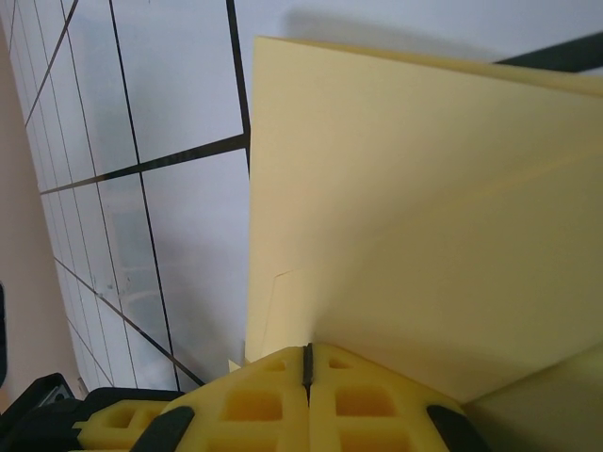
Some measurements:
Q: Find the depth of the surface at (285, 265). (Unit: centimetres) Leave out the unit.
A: 9.4
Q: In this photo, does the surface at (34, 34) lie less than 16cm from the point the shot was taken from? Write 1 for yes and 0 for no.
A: 0
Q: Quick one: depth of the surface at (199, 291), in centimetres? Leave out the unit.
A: 15.0
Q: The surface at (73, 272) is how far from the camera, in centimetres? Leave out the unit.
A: 43.5
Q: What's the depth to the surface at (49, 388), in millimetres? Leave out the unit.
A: 165
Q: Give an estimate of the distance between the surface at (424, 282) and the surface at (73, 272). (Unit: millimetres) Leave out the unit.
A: 471
